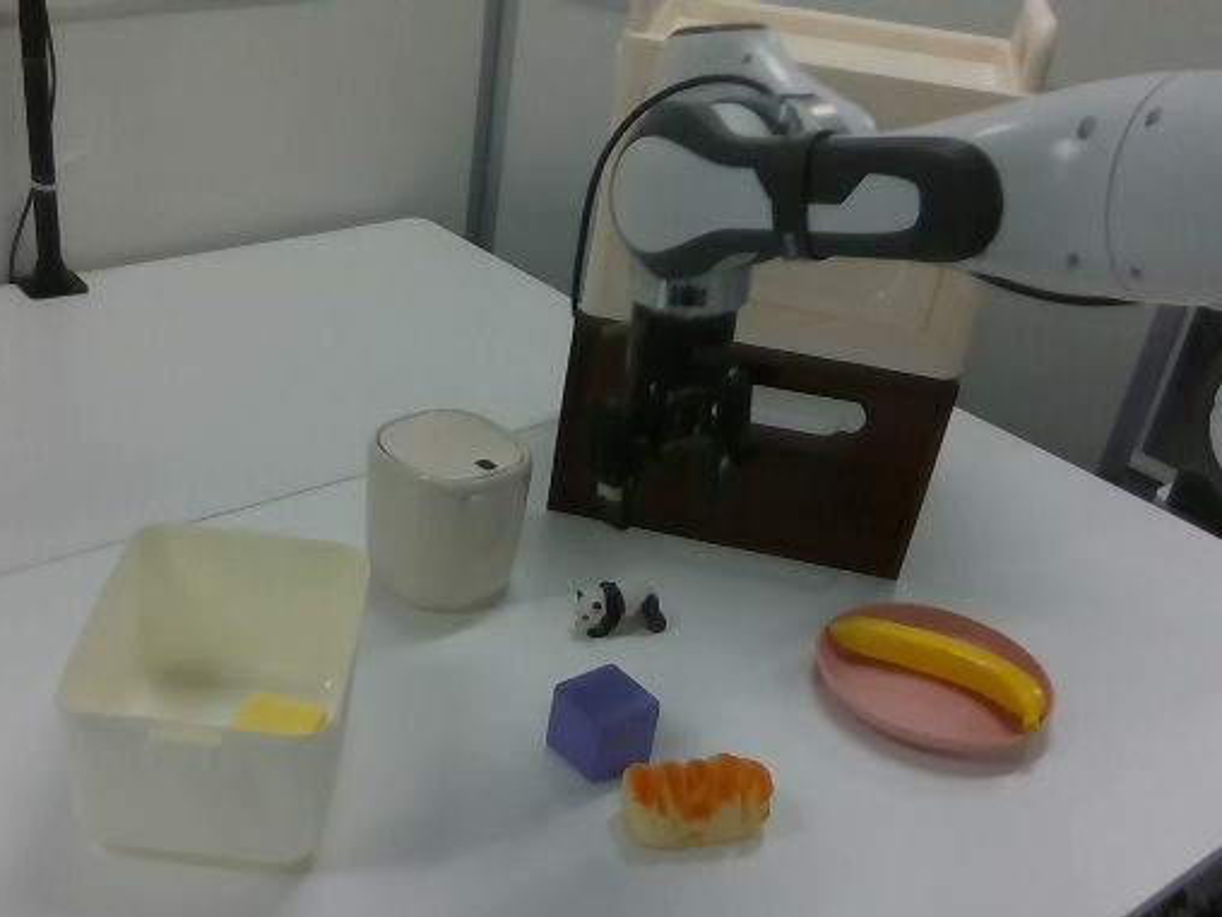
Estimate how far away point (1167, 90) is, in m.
0.680
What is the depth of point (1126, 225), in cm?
68.4
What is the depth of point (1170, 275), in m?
0.684
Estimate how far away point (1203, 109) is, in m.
0.659
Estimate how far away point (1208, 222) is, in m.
0.653
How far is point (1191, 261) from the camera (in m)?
0.669
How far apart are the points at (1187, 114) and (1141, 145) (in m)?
0.022
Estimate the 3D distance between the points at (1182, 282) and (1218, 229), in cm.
3.6
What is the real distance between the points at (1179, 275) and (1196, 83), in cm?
8.8
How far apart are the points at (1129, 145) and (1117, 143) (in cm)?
0.7
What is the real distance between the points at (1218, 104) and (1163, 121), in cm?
2.3
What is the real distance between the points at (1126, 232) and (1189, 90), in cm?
6.7
